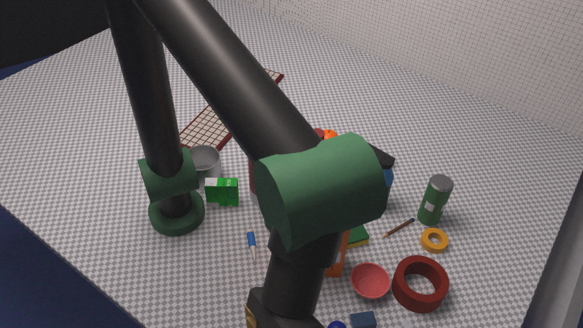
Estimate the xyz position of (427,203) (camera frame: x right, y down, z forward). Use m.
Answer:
(0.311, 0.090, 1.057)

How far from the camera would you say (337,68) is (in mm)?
1557

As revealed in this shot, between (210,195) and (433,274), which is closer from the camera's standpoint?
(433,274)

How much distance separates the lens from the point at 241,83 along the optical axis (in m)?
0.49

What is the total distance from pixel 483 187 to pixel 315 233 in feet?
2.93

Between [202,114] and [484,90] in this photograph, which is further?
[484,90]

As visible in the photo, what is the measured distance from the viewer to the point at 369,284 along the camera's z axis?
98.8 cm

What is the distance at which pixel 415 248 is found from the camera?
1061mm

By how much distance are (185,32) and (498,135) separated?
109.6 centimetres

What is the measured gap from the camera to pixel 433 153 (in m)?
1.28

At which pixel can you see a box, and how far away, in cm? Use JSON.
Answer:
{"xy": [222, 191], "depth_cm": 108.9}

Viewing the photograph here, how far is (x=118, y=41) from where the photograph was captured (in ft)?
2.38

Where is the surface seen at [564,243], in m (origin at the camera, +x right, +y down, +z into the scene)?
(0.650, 0.190, 1.103)

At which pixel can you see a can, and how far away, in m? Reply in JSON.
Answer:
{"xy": [434, 200], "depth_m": 1.036}

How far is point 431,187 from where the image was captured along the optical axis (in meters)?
1.02

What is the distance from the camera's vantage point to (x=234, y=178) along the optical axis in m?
1.09

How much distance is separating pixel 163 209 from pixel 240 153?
0.30 meters

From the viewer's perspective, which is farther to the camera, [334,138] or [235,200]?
[235,200]

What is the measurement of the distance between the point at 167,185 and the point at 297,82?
67.6cm

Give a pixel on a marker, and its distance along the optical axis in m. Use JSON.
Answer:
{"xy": [252, 242], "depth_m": 1.038}
